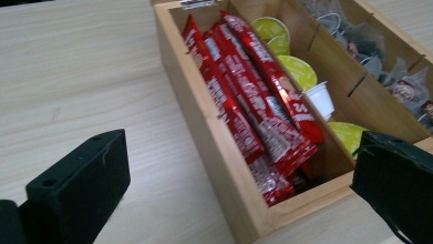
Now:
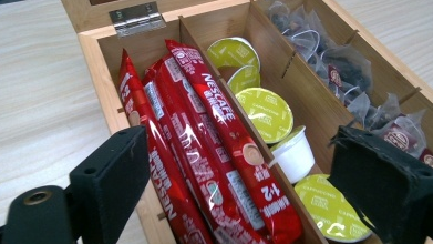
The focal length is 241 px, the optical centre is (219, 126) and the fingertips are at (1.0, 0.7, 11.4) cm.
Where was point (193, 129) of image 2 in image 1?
[242, 65]
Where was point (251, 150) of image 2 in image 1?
[286, 81]
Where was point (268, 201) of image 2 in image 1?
[298, 112]
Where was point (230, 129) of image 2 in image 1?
[270, 66]
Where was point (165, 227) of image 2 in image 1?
[222, 123]
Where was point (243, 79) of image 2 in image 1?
[276, 47]
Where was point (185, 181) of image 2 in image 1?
[236, 97]
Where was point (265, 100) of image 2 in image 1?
[294, 64]
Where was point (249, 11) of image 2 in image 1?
out of view
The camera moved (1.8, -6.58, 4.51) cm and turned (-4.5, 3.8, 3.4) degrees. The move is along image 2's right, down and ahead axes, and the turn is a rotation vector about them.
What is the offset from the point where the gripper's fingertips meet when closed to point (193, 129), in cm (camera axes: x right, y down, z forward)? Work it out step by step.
Match in image 1: (242, 65)
Lens distortion: small
Without the rotation = (242, 65) rotated by (4.5, -3.8, -3.4) degrees = (222, 44)
Shift in y = 44 - 129 = -85 px
Pixels from centre = 44 - 126 = -82 px
Depth = (focal length * move down - pixels from centre * move ahead) / shift = (241 * (-6.58) - (-82) * 4.51) / (-85) = (-1585.78 - (-369.82)) / (-85) = -1215.96 / (-85) = 14.3 cm
Right of the camera = (x - centre x) * depth / focal length = (193 - 219) * 14.3 / 241 = -1.5 cm
Down from the camera = (y - centre y) * depth / focal length = (129 - 126) * 14.3 / 241 = 0.2 cm
From the fingertips = (right, down, depth) - fingertips = (-1.5, 0.2, 14.3) - (1.0, 0.7, 11.4) = (-2.5, -0.5, 2.9) cm
Between the fingers? no
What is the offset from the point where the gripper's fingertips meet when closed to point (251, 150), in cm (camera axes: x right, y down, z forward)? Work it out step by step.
Match in image 1: (286, 81)
Lens distortion: small
Without the rotation = (286, 81) rotated by (4.5, -3.8, -3.4) degrees = (267, 58)
Shift in y = 58 - 150 = -92 px
Pixels from centre = 58 - 126 = -68 px
Depth = (focal length * move down - pixels from centre * move ahead) / shift = (241 * (-6.58) - (-68) * 4.51) / (-92) = (-1585.78 - (-306.68)) / (-92) = -1279.1 / (-92) = 13.9 cm
Right of the camera = (x - centre x) * depth / focal length = (251 - 219) * 13.9 / 241 = 1.8 cm
Down from the camera = (y - centre y) * depth / focal length = (150 - 126) * 13.9 / 241 = 1.4 cm
From the fingertips = (right, down, depth) - fingertips = (1.8, 1.4, 13.9) - (1.0, 0.7, 11.4) = (0.8, 0.7, 2.5) cm
Between the fingers? no
